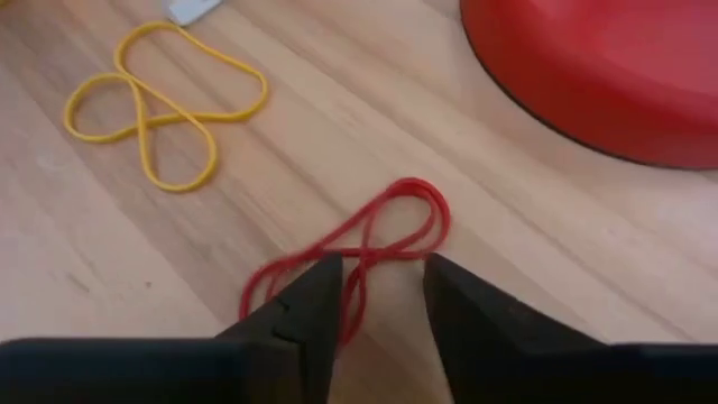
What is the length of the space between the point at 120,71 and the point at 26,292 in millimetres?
86

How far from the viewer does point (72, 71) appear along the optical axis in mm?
144

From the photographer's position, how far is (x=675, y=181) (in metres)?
0.123

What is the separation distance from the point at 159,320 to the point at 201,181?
0.046 m

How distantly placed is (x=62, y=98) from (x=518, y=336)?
0.173 metres

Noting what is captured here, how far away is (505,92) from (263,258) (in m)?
0.108

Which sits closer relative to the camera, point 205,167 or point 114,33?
point 205,167

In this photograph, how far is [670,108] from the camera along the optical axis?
0.106 m

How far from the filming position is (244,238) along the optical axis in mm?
117

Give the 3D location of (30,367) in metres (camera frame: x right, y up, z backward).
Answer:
(-0.031, -0.015, -0.034)

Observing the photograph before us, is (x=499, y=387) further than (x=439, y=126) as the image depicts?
No

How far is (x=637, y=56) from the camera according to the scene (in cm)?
10.8

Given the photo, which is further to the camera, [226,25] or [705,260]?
[226,25]

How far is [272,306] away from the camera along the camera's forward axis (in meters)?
0.070

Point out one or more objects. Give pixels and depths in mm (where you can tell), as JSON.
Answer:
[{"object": "thin red rubber band", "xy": [376, 238]}, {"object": "wooden bench", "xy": [91, 258], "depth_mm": 115}]

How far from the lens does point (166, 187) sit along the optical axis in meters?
0.122

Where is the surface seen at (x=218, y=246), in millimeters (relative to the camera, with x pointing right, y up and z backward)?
(-44, -13, -116)

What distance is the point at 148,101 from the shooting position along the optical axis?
13.8 cm
